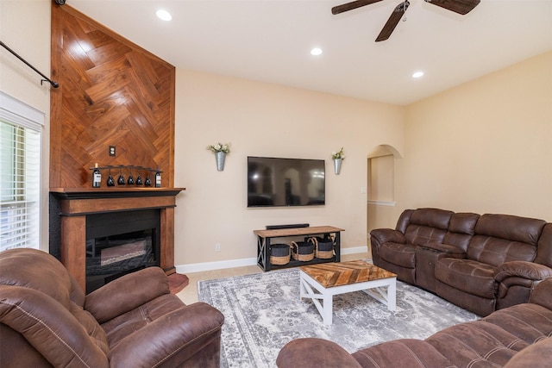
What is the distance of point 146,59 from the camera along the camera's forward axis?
3.17 metres

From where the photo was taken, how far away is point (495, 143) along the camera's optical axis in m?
3.53

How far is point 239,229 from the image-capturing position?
153 inches

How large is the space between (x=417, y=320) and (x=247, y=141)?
3.21 meters

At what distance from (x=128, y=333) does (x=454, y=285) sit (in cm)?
302

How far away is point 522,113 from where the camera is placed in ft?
10.6

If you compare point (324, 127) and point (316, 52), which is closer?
point (316, 52)

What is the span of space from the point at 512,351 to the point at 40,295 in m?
2.25

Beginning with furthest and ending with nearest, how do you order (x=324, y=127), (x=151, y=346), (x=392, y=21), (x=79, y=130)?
(x=324, y=127) → (x=79, y=130) → (x=392, y=21) → (x=151, y=346)

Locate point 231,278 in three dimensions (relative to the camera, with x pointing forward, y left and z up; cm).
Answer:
(328, 62, -133)

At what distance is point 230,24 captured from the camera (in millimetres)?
2555

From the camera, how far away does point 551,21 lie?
2.46m

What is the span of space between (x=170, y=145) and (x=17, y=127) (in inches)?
65.5

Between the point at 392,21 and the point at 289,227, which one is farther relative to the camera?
the point at 289,227

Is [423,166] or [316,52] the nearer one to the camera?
[316,52]

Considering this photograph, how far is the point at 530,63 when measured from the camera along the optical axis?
3.15 m

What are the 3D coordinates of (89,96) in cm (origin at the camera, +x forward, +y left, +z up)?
(260, 208, 97)

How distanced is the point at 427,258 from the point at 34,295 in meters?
3.41

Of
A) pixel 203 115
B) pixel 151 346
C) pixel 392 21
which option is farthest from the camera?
pixel 203 115

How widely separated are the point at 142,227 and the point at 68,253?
2.79ft

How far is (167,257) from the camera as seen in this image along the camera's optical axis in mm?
3346

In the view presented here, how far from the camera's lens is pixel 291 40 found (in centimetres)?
283

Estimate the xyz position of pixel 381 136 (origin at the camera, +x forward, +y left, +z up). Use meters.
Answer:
(4.91, -2.22, 1.00)
